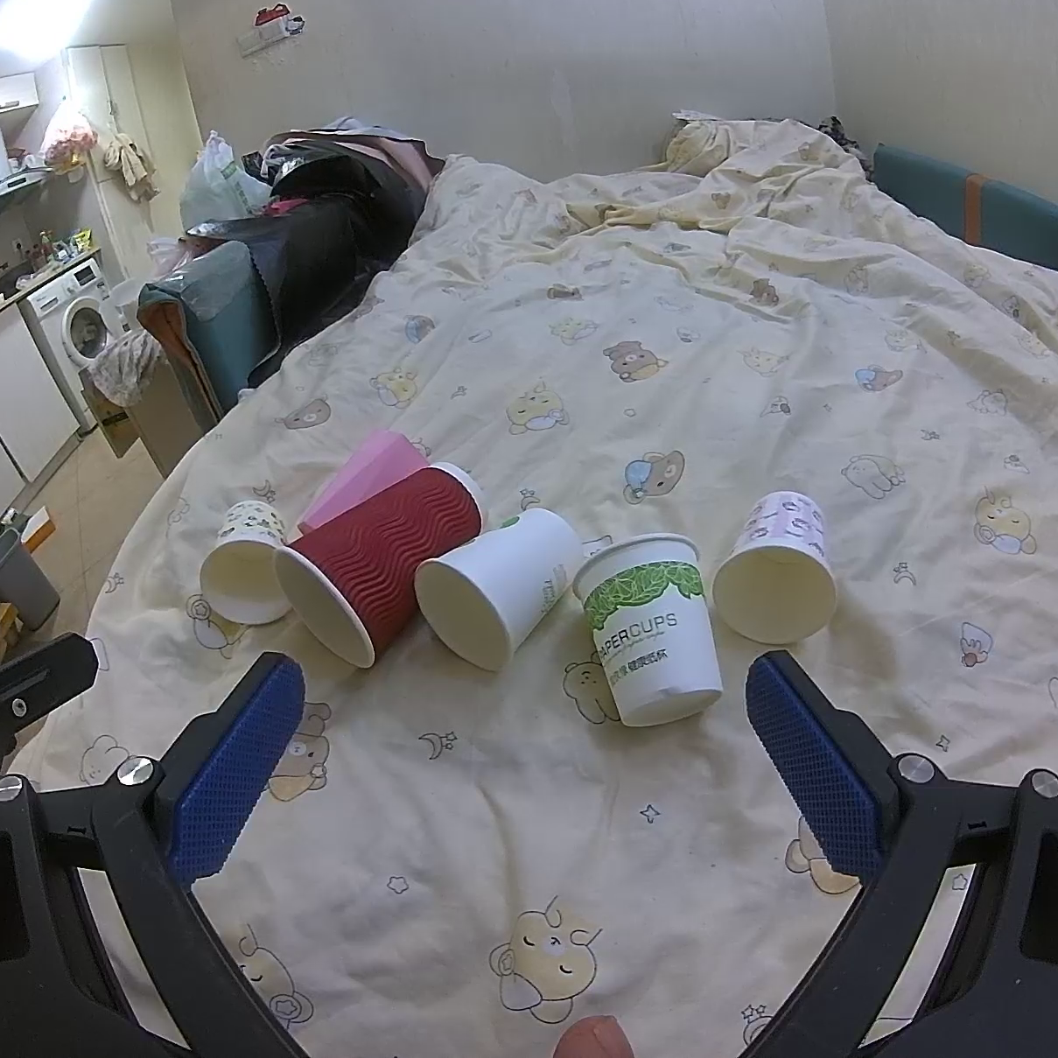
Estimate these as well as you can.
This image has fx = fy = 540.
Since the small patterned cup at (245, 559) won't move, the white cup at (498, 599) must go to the left in the image to meet it.
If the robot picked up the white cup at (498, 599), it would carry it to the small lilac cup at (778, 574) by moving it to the right in the frame.
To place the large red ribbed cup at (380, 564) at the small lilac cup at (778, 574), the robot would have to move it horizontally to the right in the image.
